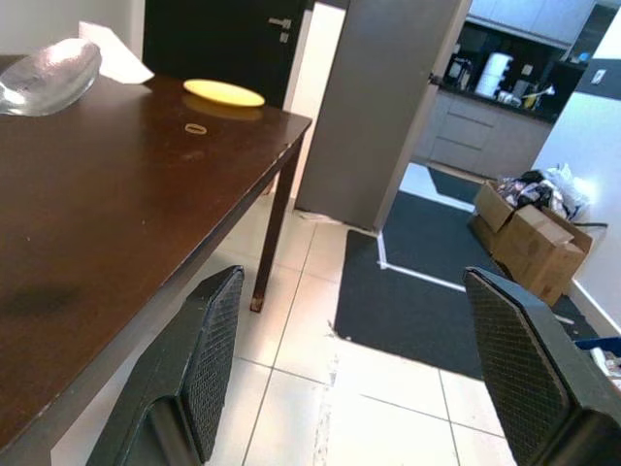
camera range to pixel (214, 308):
0.088 m.
pixel (306, 360) behind pixel (44, 368) (depth):
0.939 m.
farther from lens, pixel (147, 367) or pixel (162, 292):
Pixel (162, 292).
farther of pixel (179, 85) and pixel (63, 384):
Pixel (179, 85).
Euclidean distance pixel (63, 384) to pixel (147, 367):
0.177 m.
3D dist pixel (306, 360) to pixel (179, 85):
0.823 m.
pixel (162, 292) → pixel (44, 368) length:
0.102 m.
